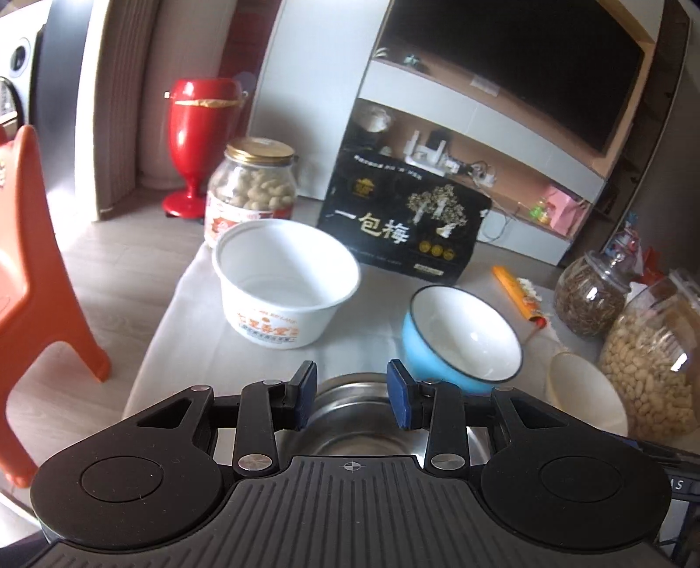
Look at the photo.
the depth at the point at column 509, row 165, in millimeters? Format: JSON
Answer: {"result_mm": 1862}
depth check: the point at column 187, row 343 vs the point at column 199, row 46, which is farther
Format: JSON
Answer: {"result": "point at column 199, row 46"}
What's the range from the camera to the point at column 90, row 188, in millimeters? Format: JSON
Answer: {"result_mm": 885}
Checking: how far is the point at column 201, row 270 from my camera right now, in millimeters? Format: JSON
Answer: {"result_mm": 372}
Give me the range from the camera to the point at column 441, row 17. (Unit: millimeters) Format: JSON
Answer: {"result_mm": 1134}
How far does the point at column 502, row 68 sit from the point at column 509, row 165, in millimeters? Format: JSON
Answer: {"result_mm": 694}
How far away from the viewer does the point at column 502, row 68 sit, in millimeters? Format: JSON
Answer: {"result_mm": 1323}
